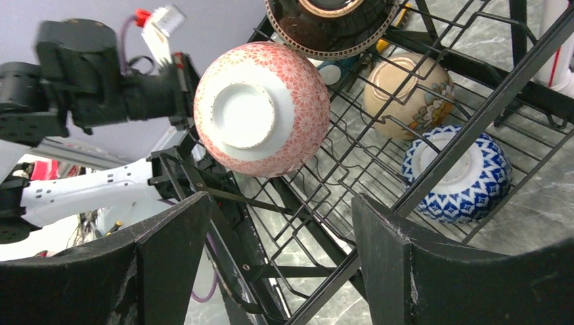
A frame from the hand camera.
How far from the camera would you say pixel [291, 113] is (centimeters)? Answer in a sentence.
The depth of pixel [291, 113] is 21.0 cm.
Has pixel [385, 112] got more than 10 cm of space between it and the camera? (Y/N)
Y
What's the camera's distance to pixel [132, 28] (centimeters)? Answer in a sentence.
In camera coordinates, pixel [132, 28] has a depth of 59.6 cm.
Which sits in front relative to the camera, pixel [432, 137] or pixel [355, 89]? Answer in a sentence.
Looking at pixel [432, 137] and pixel [355, 89], what sits nearer the lens is pixel [432, 137].
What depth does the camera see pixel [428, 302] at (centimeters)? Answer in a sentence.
The camera sees pixel [428, 302] at a depth of 6.6 cm.
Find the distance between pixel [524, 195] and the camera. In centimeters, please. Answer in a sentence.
From the lens, pixel [524, 195] is about 32.2 cm away.
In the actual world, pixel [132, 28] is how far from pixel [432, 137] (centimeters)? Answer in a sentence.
Pixel [132, 28] and pixel [432, 137] sit about 60.6 cm from each other.
